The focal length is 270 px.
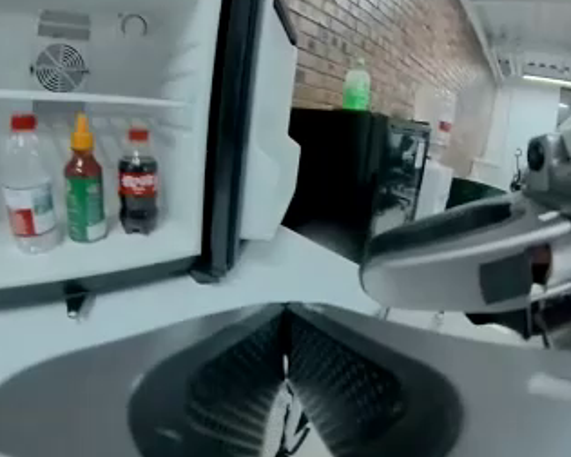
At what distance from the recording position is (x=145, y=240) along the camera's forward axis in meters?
0.397

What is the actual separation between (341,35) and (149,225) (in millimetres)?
1080

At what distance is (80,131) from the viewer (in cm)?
29.3

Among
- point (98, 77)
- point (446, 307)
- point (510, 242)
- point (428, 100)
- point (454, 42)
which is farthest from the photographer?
point (454, 42)

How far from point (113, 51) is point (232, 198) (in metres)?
0.347

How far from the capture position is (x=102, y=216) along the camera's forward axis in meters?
0.358

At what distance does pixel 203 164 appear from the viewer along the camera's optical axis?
0.357 m

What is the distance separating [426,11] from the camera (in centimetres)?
140.8

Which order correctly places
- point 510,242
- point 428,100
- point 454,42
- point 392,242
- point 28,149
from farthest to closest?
point 454,42
point 428,100
point 28,149
point 392,242
point 510,242

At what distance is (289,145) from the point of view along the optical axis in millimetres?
648

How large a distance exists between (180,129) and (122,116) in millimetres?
158

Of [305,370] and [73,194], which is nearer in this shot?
[305,370]

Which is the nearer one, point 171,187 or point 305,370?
point 305,370

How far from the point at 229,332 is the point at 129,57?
1.694ft

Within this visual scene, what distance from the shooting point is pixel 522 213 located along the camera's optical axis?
4.53 inches

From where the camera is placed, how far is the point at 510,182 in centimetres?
419.6

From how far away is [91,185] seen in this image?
0.321m

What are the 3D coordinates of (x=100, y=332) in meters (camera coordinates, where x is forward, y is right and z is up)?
(0.292, -0.218, -0.134)

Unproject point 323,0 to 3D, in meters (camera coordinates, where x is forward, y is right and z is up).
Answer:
(0.821, 0.157, 0.867)

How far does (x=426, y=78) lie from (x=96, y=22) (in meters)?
2.107

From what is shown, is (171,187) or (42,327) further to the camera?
(171,187)

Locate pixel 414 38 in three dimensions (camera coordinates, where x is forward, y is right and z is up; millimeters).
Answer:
(1390, 849, 1177)

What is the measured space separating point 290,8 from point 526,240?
100.2 cm
